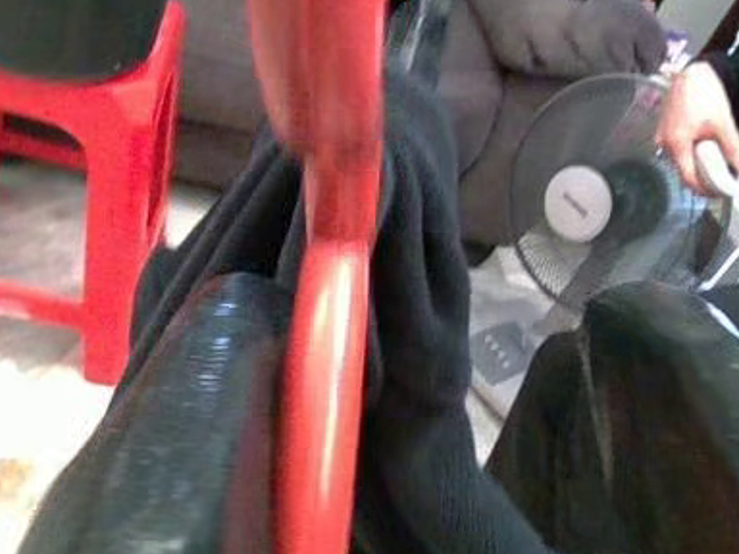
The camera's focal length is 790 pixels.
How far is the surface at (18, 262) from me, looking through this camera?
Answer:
Approximately 106.4 centimeters
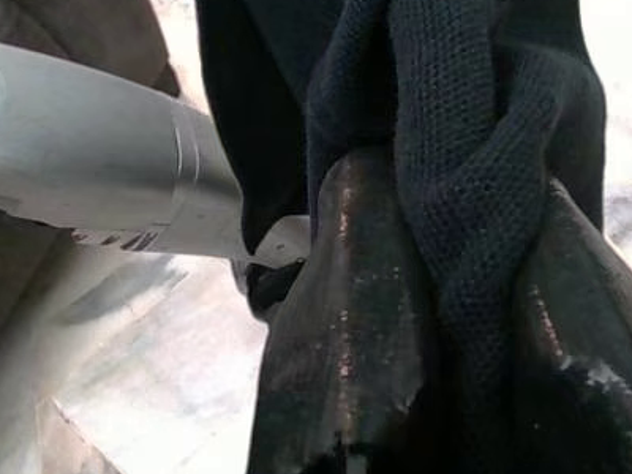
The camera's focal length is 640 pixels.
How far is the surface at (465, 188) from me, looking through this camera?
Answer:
Approximately 6.2 centimeters
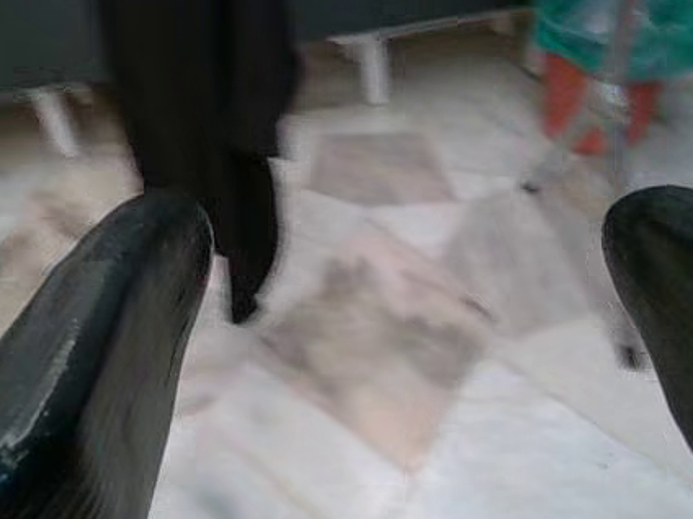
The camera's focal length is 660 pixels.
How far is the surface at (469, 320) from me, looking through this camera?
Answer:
Approximately 98.2 centimeters
